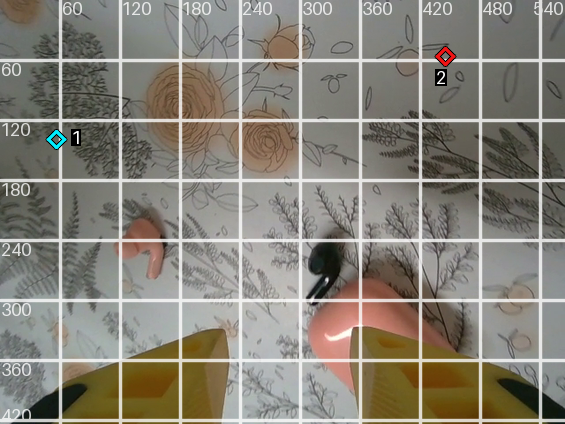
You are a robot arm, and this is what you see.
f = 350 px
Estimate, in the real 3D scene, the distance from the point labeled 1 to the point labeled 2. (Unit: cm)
Straight line: 19.1 centimeters.
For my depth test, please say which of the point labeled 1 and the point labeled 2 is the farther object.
The point labeled 1 is the farther one.
